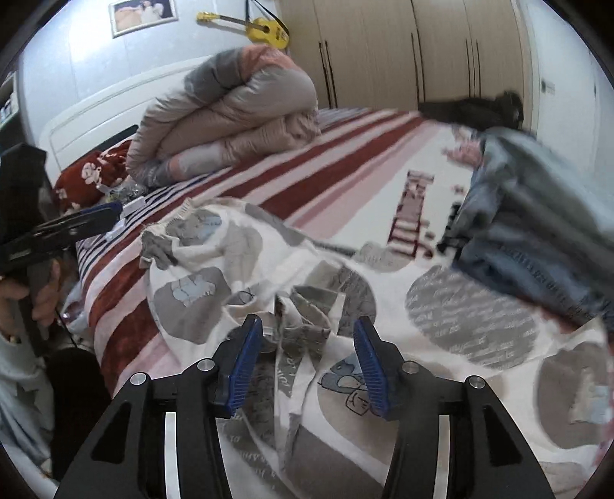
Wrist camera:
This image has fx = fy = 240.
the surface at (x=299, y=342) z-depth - 12.9 centimeters.
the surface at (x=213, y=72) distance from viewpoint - 42.8 centimeters.
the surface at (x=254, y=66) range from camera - 42.5 centimeters.
